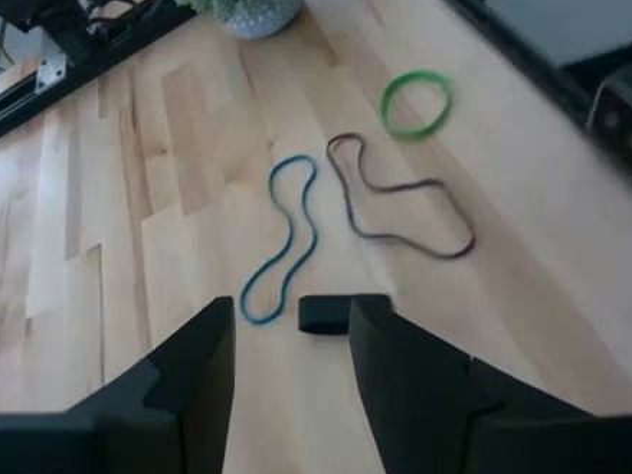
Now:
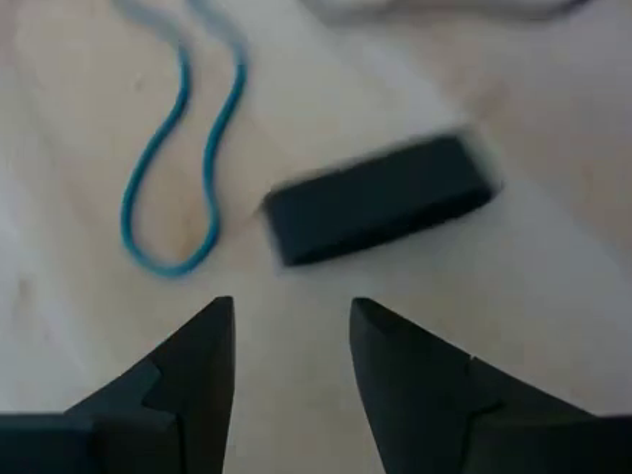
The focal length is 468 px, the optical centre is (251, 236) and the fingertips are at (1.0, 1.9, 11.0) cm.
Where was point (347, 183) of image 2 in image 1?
[335, 301]
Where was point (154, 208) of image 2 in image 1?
[257, 293]
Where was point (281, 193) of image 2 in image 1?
[307, 297]
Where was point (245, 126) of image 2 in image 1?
[308, 267]
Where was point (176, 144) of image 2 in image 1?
[276, 267]
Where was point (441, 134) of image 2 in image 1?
[382, 293]
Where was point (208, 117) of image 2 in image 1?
[294, 258]
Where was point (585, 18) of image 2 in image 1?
[457, 264]
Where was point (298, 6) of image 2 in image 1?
[346, 225]
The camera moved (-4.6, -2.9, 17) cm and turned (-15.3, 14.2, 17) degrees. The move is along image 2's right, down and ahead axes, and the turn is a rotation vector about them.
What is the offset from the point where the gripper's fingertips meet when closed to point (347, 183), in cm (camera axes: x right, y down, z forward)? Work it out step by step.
In image 1: (335, 301)
Lens distortion: small
Without the rotation = (335, 301) rotated by (15.3, -14.2, -17) degrees = (216, 166)
Parallax in x = 216 - 347 = -131 px
Pixels from centre = 216 - 251 = -35 px
Depth = (focal length × move right - pixels from centre × move ahead) / parallax = (468 × (-4.6) - (-35) × 17) / (-131) = (-2152.8 - (-595)) / (-131) = -1557.8 / (-131) = 11.9 cm
Right of the camera = (x - centre x) × depth / focal length = (347 - 251) × 11.9 / 468 = 2.4 cm
Down from the camera = (y - centre y) × depth / focal length = (183 - 236) × 11.9 / 468 = -1.3 cm
From the fingertips = (right, down, depth) - fingertips = (2.4, -1.3, 11.9) - (1.0, 1.9, 11.0) = (1.4, -3.2, 0.9) cm
Between the fingers? no
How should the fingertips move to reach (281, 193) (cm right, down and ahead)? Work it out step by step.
In image 1: (307, 297)
Lens distortion: small
Without the rotation = (307, 297) rotated by (15.3, -14.2, -17) degrees = (188, 171)
Parallax in x = 188 - 281 = -93 px
Pixels from centre = 188 - 251 = -63 px
Depth = (focal length × move right - pixels from centre × move ahead) / parallax = (468 × (-4.6) - (-63) × 17) / (-93) = (-2152.8 - (-1071)) / (-93) = -1081.8 / (-93) = 11.6 cm
Right of the camera = (x - centre x) × depth / focal length = (281 - 251) × 11.6 / 468 = 0.7 cm
Down from the camera = (y - centre y) × depth / focal length = (193 - 236) × 11.6 / 468 = -1.1 cm
From the fingertips = (right, down, depth) - fingertips = (0.7, -1.1, 11.6) - (1.0, 1.9, 11.0) = (-0.3, -3.0, 0.6) cm
Between the fingers? no
